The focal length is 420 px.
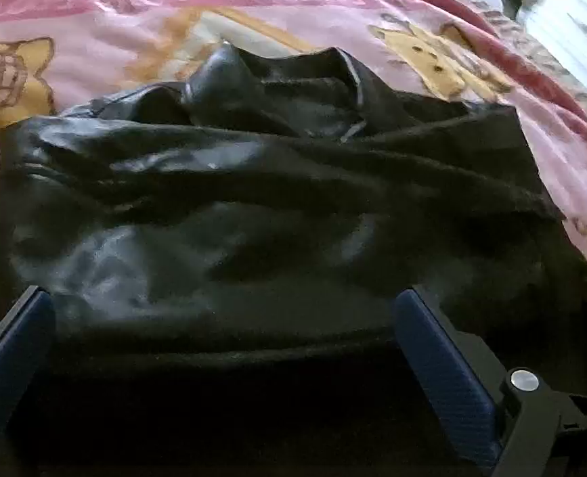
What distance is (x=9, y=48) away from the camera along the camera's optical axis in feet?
1.044

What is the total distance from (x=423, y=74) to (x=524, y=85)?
0.199 metres

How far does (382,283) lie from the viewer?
0.777ft

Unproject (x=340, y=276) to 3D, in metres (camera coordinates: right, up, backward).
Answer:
(0.027, -0.021, -0.233)

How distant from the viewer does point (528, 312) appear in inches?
9.68

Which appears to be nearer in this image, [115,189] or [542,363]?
[115,189]

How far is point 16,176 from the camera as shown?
20.3 cm

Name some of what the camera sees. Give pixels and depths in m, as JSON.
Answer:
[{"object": "black leather jacket", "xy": [264, 220], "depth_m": 0.239}]

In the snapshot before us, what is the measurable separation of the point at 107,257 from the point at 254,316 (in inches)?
3.12

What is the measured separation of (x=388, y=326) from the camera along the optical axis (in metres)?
0.208

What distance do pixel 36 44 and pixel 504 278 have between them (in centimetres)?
46.6

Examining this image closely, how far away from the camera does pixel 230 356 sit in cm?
17.8

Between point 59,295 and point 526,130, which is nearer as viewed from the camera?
point 59,295

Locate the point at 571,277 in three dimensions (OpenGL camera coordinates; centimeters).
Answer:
(21.2, -3.7, -26.4)

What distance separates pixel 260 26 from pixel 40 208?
0.351 m

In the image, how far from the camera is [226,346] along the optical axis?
0.180 m

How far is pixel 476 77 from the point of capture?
0.491 m

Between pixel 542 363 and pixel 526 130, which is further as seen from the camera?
pixel 526 130
